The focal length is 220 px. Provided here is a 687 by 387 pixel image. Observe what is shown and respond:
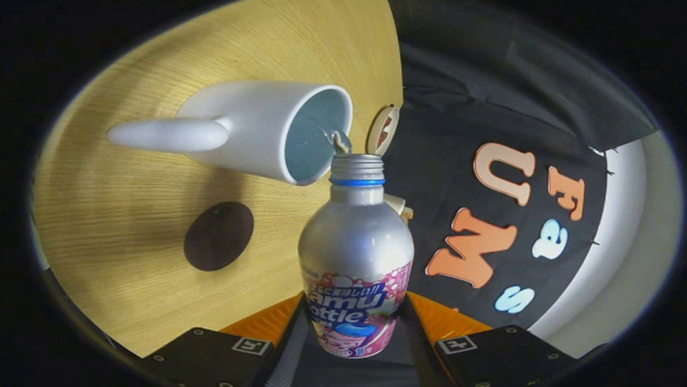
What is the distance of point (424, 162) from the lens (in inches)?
26.63

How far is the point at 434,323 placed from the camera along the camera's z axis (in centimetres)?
8.6

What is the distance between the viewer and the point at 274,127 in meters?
0.092

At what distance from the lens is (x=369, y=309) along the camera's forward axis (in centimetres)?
10.5

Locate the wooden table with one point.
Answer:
(130, 235)

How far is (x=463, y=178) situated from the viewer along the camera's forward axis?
644 mm

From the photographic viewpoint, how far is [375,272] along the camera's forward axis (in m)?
0.098

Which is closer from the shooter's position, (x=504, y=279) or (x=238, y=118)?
(x=238, y=118)

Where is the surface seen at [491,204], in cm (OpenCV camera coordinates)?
(49.2, 3.0, 61.9)

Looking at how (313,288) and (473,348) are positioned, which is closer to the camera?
(473,348)

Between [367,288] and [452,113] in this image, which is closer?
[367,288]

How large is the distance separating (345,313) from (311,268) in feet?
0.120

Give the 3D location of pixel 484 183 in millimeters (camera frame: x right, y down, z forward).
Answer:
(464, -48, 624)

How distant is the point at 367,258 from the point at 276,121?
0.272 feet

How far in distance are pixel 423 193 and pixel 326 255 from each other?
634 mm

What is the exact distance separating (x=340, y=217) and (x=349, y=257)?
0.074 ft

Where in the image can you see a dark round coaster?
(219, 235)

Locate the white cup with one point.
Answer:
[260, 128]

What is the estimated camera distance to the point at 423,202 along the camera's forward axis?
0.676 metres

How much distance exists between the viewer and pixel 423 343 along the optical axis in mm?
71
